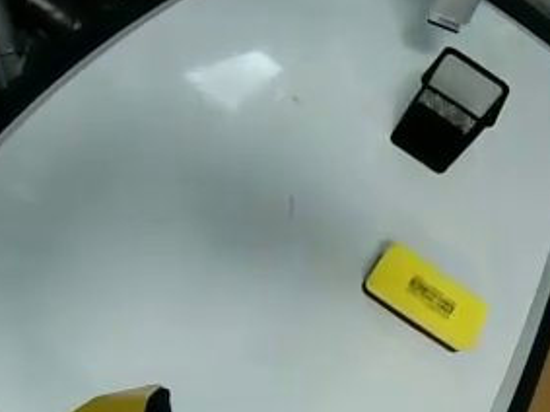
Which is closest to the camera between point (525, 88) and point (498, 383)? Closer: point (498, 383)
please estimate depth for the eraser at (424, 294) I'd estimate 12.7 in.
Check whether the distance from the camera to point (282, 317) exceeds 7.8 in. Yes
Now find how far point (333, 383) is from the eraser at (424, 294). That's roughly 4.3 in.
Camera-to-point (94, 109) range? It's 16.1 in away.
How far away does point (333, 383) sit from the point where this was shot? It's roughly 12.2 in from the lens.
Please estimate how far point (525, 88) lies from point (282, 317). Best guess: 18.6 in.
What's the distance between point (94, 109) and point (498, 383)? Approximately 19.4 in.
